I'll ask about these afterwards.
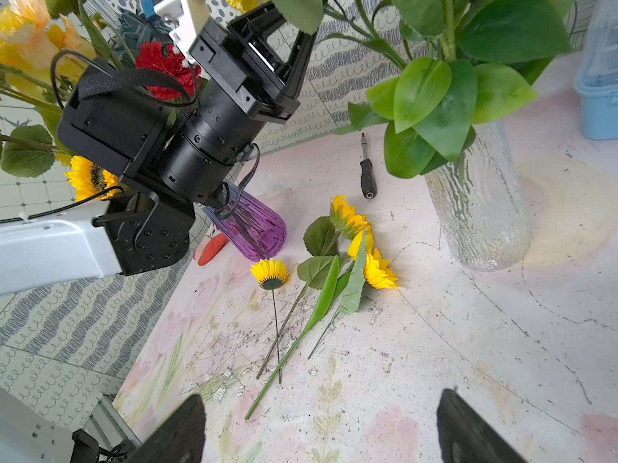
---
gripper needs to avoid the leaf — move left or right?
Left.
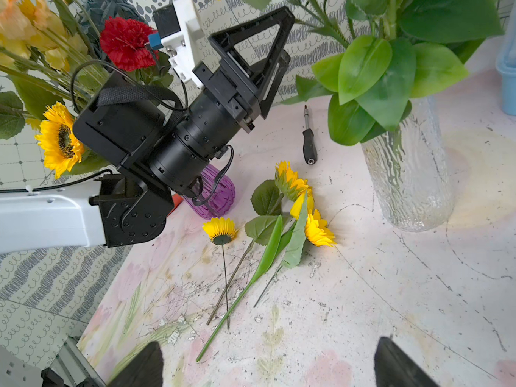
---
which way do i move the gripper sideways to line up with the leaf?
Right.
